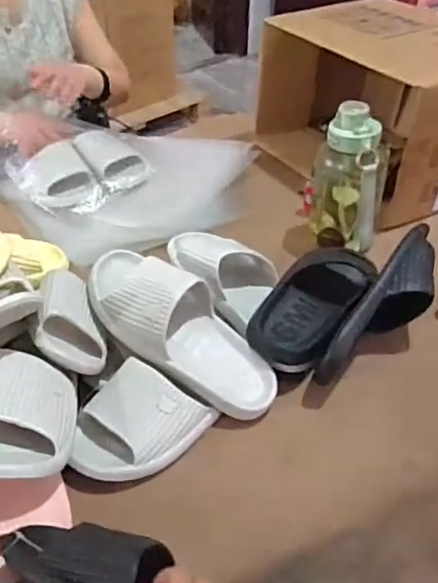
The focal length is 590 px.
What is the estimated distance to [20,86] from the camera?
1.243 meters

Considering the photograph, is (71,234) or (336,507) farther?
(71,234)

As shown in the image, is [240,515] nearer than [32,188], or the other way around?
[240,515]

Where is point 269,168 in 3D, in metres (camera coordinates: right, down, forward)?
(0.088, -0.219, 1.077)

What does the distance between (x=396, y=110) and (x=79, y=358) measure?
836 mm

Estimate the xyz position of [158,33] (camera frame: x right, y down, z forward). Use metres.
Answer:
(-0.248, -1.019, 2.393)

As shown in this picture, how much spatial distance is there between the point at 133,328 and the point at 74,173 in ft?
1.445

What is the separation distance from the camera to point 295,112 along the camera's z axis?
1156mm

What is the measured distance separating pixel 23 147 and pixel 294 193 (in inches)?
19.67

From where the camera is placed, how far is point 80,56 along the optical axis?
129.7 centimetres

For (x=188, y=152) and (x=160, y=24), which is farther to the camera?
(x=160, y=24)

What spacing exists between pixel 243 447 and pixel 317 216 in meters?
0.387

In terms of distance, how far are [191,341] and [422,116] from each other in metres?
0.462

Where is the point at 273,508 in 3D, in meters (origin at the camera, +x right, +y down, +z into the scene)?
(0.065, 0.264, 0.700)

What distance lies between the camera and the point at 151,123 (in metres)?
2.439

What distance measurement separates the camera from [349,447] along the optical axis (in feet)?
2.270

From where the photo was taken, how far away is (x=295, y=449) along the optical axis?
0.713 metres

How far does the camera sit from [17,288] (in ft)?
1.983

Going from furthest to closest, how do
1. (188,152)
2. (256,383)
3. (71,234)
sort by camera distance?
(188,152)
(71,234)
(256,383)

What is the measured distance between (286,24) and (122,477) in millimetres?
784

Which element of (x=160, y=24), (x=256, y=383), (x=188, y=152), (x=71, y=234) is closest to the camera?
(x=256, y=383)

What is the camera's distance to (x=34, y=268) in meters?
0.719

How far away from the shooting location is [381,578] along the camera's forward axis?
543 millimetres
